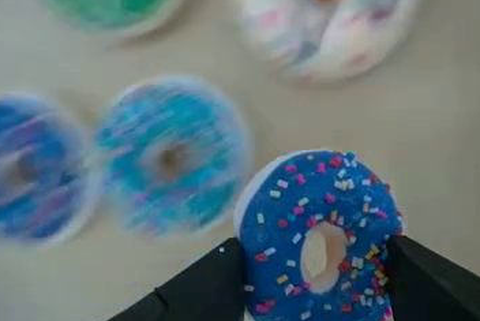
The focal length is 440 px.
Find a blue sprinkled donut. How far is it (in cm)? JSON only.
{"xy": [172, 142], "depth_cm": 13.0}
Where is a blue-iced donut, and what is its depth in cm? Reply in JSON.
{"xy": [318, 313], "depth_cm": 9.9}
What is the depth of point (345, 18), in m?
0.117
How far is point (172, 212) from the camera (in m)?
0.135
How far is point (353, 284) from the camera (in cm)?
10.1
